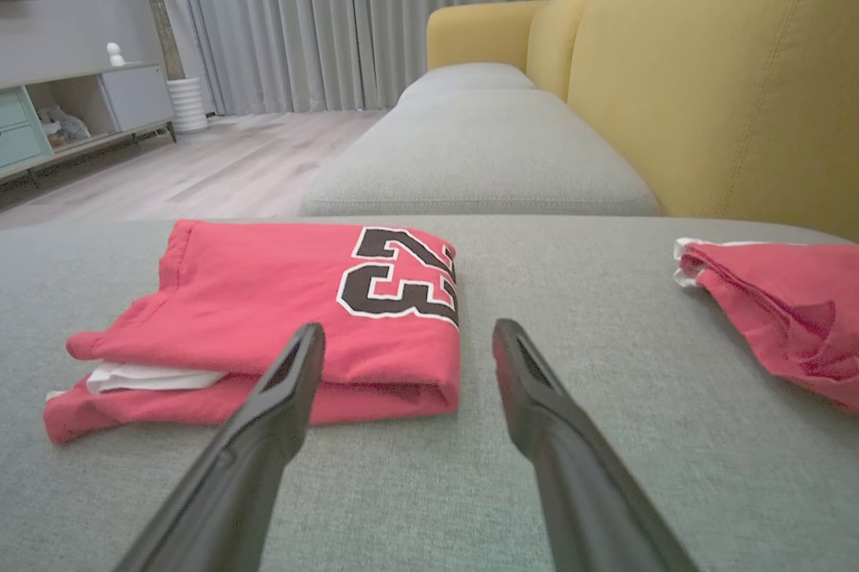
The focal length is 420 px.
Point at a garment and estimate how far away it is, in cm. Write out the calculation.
Location: (267, 300)
Opposite edges: (72, 336), (459, 306)
Size in the image = √((459 − 72)² + (336 − 306)²) = 388 px
Actual size ≈ 20.7 cm
Depth = focal length × actual size / size in the image = 420 × 20.7 / 388 = 22.4 cm
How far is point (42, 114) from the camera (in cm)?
208.7
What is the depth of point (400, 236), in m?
0.28
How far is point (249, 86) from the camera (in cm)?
354.7
